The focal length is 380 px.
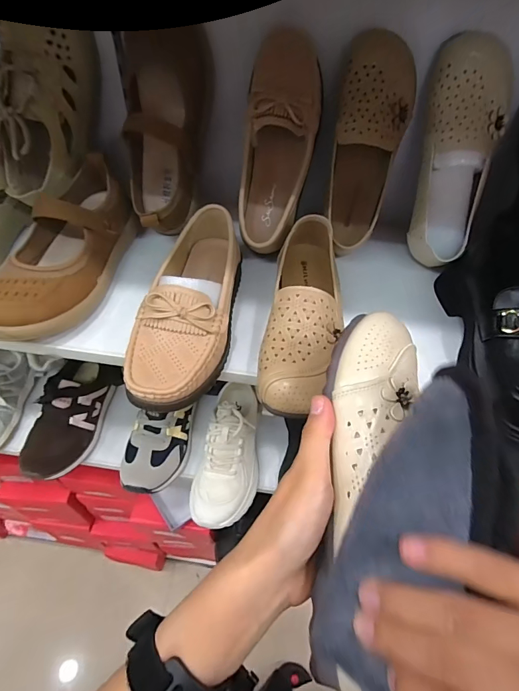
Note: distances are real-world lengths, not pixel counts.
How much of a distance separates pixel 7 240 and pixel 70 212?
0.415 ft

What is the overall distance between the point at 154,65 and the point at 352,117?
23.0 centimetres

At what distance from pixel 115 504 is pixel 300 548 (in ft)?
2.661

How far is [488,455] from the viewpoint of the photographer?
162mm

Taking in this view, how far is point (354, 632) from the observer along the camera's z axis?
18.1 cm

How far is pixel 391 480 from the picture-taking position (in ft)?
0.613

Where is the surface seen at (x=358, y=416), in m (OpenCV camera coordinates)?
(0.061, 0.043, 0.231)

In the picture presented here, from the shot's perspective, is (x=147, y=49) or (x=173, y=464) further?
(x=173, y=464)

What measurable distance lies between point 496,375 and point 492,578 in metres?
0.249

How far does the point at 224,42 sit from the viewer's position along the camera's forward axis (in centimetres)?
43.6

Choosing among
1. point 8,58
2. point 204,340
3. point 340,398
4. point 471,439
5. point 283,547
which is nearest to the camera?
point 471,439

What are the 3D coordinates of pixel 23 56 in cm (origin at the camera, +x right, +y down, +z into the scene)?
(-25.0, -30.6, 40.0)

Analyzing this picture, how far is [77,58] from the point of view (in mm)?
424

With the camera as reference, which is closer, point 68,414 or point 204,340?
point 204,340

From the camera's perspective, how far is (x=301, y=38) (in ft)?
1.269

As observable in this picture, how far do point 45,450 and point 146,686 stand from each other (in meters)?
0.478

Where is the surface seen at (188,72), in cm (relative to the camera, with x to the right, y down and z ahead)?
(-7.8, -30.0, 41.5)

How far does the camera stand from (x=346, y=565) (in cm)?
19.1

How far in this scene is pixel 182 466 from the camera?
0.622 metres

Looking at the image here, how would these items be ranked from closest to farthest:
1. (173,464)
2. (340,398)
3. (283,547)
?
(283,547) → (340,398) → (173,464)

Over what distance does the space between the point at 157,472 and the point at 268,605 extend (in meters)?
0.410

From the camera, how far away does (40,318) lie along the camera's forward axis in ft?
1.168
